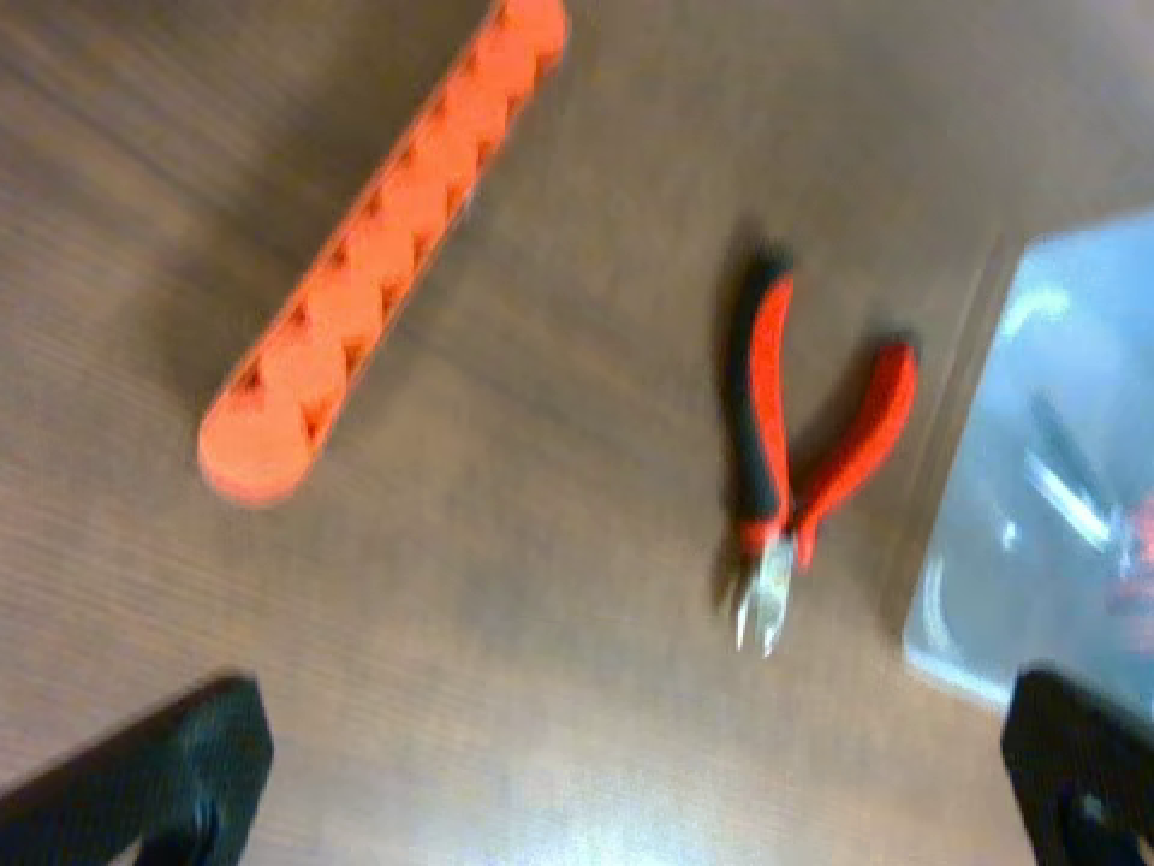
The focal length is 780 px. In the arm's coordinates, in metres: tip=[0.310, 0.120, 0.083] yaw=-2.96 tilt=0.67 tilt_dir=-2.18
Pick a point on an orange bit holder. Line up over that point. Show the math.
Orange bit holder: at (272, 412)
Going straight down, the gripper lands at: (430, 576)
Gap right in the image: about -0.035 m
Gap up in the image: about 0.038 m
Image right, in the arm's axes = (cos(yaw), sin(yaw)) = (cos(-2.96), sin(-2.96)) = (-0.984, -0.181)
Image up, in the arm's axes = (-sin(yaw), cos(yaw)) = (0.181, -0.984)
Move = gap right * image right + gap up * image up = -0.035 * (-0.984, -0.181) + 0.038 * (0.181, -0.984) = (0.041, -0.031) m
Goal = tip + move = (0.310, 0.120) + (0.041, -0.031) = (0.351, 0.089) m
Distance to move = sqrt(0.041^2 + (-0.031)^2) = 0.051 m
Lined up to begin with (within 0.02 m)? 0.051 >= 0.02, so no
